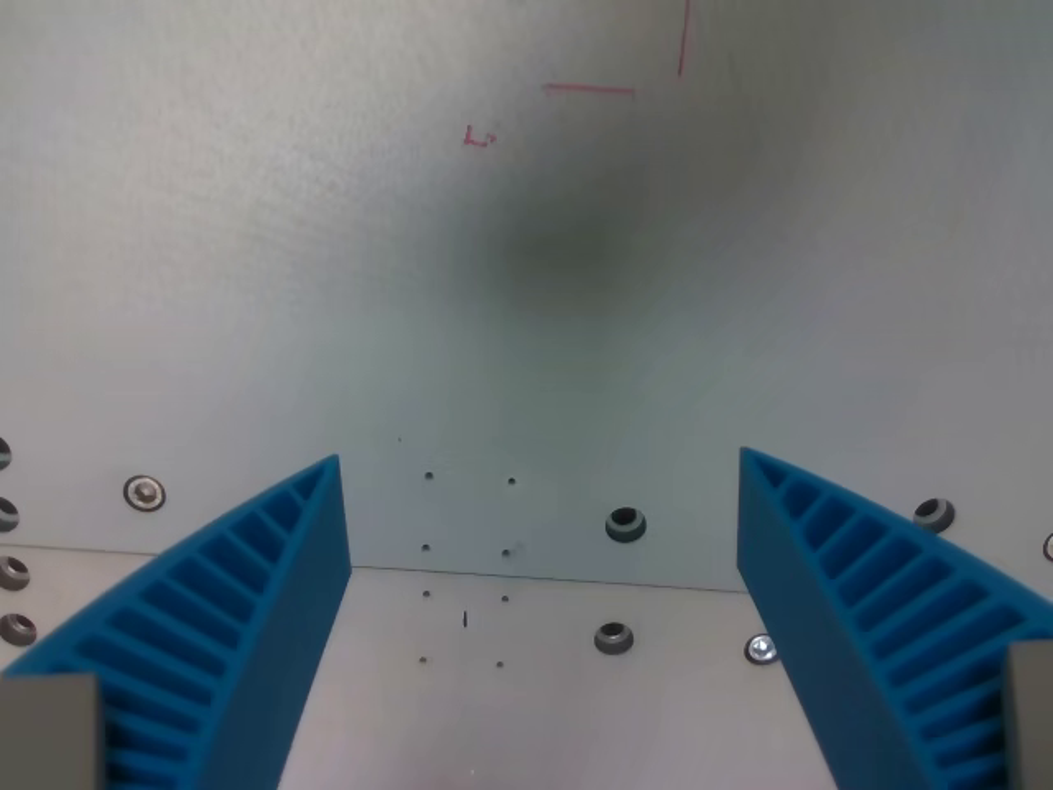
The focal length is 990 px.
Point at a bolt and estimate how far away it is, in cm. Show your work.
Pixel: (935, 514)
Opposite edges: (913, 515), (955, 515)
Span in pixels = 955 - 913 = 42 px
Physical span ~ 1.4 cm
Distance = focal length * physical span / span in pixels = 990 * 1.4 / 42 = 33.0 cm
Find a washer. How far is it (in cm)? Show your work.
Pixel: (145, 491)
Opposite edges: (124, 493), (165, 493)
Span in pixels = 165 - 124 = 41 px
Physical span ~ 1.4 cm
Distance = focal length * physical span / span in pixels = 990 * 1.4 / 41 = 33.8 cm
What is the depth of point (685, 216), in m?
0.305
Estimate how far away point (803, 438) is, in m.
0.337
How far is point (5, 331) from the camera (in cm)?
31.6
